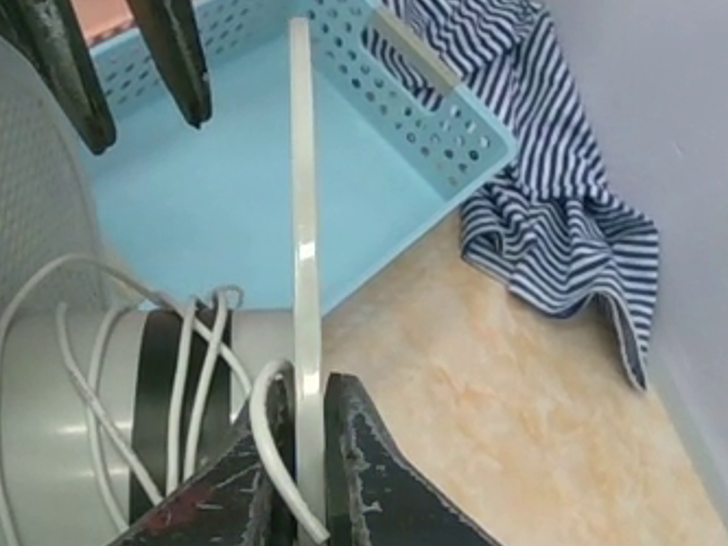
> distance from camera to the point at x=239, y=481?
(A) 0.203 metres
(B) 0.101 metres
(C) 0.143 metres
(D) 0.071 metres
B
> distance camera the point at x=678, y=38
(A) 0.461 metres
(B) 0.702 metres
B
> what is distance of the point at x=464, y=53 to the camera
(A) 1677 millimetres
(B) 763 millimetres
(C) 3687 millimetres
B
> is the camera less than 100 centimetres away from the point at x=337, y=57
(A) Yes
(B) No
A
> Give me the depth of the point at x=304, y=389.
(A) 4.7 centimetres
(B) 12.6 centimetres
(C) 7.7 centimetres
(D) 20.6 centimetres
B
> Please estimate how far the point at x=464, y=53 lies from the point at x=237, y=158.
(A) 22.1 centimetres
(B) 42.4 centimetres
A
